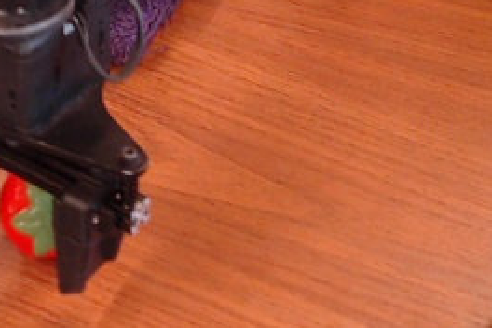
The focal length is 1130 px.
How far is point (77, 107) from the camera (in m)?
0.374
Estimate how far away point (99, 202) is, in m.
0.364
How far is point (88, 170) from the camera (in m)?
0.366
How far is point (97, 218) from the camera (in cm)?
36.7
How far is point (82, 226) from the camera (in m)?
0.365
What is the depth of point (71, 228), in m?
0.369
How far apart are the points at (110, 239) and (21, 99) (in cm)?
7.2
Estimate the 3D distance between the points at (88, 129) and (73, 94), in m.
0.016
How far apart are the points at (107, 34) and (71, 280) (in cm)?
8.5
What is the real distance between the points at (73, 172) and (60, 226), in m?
0.018
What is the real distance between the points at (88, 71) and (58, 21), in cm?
4.0
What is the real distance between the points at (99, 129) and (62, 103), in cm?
1.6
